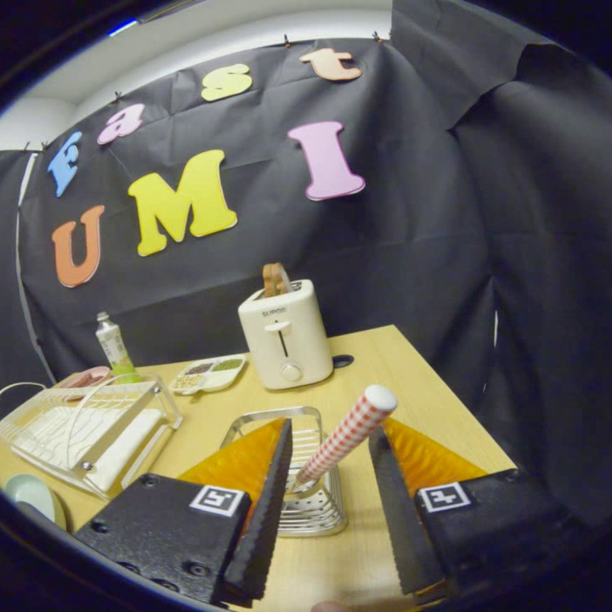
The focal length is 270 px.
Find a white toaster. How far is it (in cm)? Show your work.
Pixel: (280, 317)
Edges: (248, 346), (323, 326)
Size in pixels = sqrt((323 - 248)^2 + (346 - 326)^2) = 78 px
Physical size: about 11.5 cm
Depth = focal length * physical size / size in pixels = 270 * 11.5 / 78 = 39.8 cm
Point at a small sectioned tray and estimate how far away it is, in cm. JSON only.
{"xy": [208, 375], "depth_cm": 48.7}
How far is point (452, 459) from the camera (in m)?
0.09
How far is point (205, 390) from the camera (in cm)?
43.6
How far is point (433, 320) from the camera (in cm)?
69.7
